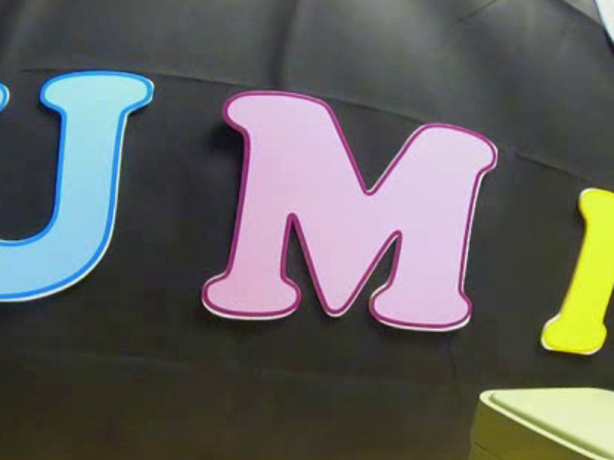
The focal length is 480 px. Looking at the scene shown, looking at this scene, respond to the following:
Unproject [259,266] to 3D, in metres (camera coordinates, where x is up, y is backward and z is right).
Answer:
(-0.048, -0.560, -0.057)

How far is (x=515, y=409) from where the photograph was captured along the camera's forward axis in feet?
1.084

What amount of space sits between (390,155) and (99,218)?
0.361 meters

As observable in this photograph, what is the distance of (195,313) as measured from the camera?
1.802 ft

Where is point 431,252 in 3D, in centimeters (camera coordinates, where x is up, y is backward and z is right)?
(-2.8, -60.5, 16.2)

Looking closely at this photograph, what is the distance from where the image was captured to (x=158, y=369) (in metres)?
0.542

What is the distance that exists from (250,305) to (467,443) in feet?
1.398

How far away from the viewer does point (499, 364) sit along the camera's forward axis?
61.8cm

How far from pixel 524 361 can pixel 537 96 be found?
0.440 metres

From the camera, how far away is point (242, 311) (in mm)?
555

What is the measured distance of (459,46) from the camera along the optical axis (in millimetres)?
629

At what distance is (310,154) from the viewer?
572 mm

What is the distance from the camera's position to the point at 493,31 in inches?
24.70

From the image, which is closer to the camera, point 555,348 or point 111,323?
point 111,323

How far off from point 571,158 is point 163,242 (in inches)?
22.45

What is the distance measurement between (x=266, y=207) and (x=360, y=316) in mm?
198

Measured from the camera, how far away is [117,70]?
52.1 centimetres

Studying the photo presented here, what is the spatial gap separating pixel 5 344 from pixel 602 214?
84.7 cm

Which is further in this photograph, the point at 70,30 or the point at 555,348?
the point at 555,348

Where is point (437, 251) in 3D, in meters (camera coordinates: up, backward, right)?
(-0.025, -0.606, 0.170)

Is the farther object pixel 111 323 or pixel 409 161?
pixel 409 161
